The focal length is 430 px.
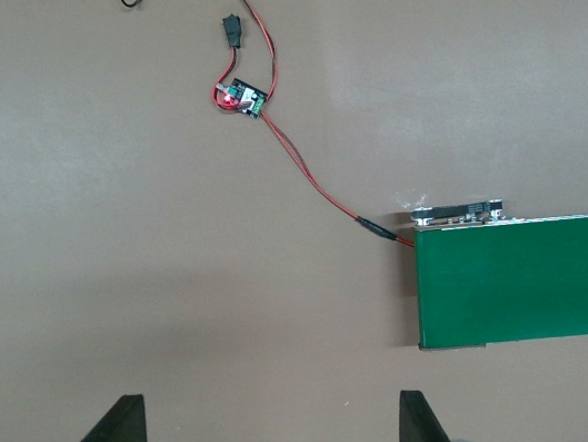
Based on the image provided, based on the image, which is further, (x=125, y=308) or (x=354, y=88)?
(x=125, y=308)

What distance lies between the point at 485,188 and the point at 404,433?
19.76 inches

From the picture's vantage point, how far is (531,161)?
57.0cm

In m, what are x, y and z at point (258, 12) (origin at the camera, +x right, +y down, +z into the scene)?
(-0.045, -0.267, 0.564)

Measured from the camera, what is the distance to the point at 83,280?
605 mm

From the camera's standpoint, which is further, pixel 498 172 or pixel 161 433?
pixel 161 433

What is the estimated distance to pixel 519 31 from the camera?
1.822ft

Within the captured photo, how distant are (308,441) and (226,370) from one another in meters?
0.16

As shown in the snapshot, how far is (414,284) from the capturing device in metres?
0.59

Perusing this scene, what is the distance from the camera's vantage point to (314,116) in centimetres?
57.4

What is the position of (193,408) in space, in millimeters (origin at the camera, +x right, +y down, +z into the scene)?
(-146, 272, 617)

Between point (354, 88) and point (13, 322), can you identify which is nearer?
point (354, 88)

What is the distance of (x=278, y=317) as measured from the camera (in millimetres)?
601

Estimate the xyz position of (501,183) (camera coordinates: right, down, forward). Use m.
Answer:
(0.280, -0.051, 0.574)

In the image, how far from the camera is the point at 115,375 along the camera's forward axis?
0.62 meters

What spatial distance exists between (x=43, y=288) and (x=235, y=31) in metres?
0.44

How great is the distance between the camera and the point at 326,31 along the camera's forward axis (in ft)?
1.85

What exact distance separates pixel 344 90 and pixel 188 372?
17.57 inches

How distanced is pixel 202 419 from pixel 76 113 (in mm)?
462

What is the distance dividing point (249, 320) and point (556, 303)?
396 millimetres

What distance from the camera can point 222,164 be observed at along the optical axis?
0.58 meters
